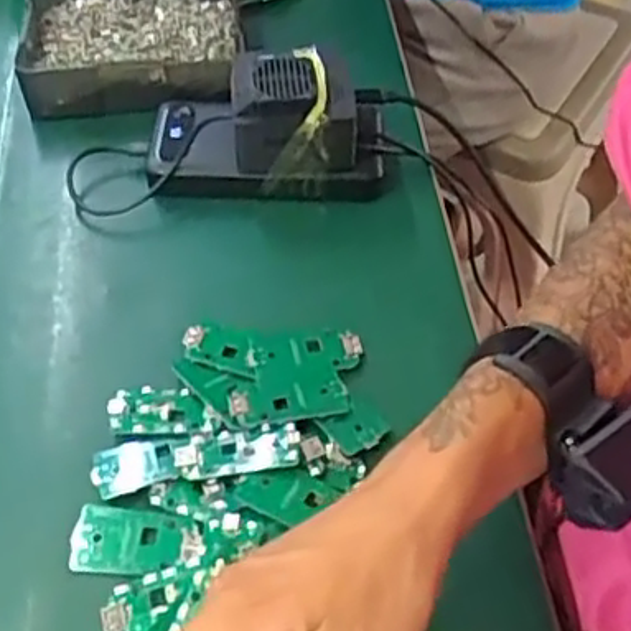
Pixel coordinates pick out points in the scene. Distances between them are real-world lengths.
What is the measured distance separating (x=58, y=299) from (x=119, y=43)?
0.230 meters

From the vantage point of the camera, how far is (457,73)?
36.53 inches

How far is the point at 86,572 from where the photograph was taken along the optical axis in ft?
1.553

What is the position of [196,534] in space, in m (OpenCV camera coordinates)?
(-0.059, 0.108, 0.478)

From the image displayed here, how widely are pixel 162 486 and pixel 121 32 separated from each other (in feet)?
1.234

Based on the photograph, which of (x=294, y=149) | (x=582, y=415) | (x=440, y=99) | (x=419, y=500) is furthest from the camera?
(x=440, y=99)

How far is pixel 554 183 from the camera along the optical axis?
1.031 metres

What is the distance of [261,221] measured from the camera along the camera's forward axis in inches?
24.30

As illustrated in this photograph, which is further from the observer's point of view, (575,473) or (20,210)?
(20,210)

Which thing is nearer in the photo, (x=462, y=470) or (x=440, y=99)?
(x=462, y=470)

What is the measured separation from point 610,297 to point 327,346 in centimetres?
17.4

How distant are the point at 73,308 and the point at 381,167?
21.7 centimetres

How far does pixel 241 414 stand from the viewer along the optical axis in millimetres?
511

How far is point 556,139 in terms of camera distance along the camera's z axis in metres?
1.011

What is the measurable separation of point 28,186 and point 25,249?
0.057 m

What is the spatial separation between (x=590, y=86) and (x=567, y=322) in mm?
717

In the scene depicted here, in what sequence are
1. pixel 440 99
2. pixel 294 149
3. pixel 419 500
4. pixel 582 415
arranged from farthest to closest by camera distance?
pixel 440 99, pixel 294 149, pixel 582 415, pixel 419 500

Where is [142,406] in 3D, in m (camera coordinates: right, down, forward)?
(-0.095, 0.049, 0.523)

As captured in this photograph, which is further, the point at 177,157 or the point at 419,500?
the point at 177,157

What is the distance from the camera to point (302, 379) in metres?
0.529

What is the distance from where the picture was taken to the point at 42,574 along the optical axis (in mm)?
478

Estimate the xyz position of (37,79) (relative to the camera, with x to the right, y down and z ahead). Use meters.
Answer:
(-0.195, -0.165, 0.645)

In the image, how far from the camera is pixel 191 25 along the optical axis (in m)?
0.687
